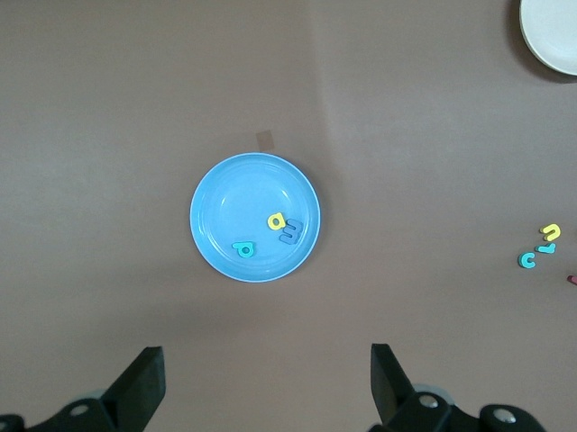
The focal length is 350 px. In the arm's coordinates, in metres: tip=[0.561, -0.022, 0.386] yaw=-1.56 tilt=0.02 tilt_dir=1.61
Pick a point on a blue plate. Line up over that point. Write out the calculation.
Blue plate: at (253, 186)
Where the gripper would land: (289, 237)
Offset right in the image: about -0.054 m
Offset up in the image: about 0.082 m
Image right, in the arm's axes = (cos(yaw), sin(yaw)) = (cos(-1.56), sin(-1.56)) = (0.011, -1.000)
Image up, in the arm's axes = (-sin(yaw), cos(yaw)) = (1.000, 0.011)
Move = offset right * image right + offset up * image up = -0.054 * (0.011, -1.000) + 0.082 * (1.000, 0.011) = (0.081, 0.055) m
New position = tip + move = (0.561, -0.022) + (0.081, 0.055) = (0.642, 0.033) m
Length of the move = sqrt(0.081^2 + 0.055^2) = 0.098 m
Lined up before the move (within 0.02 m)? 0.098 >= 0.02, so no
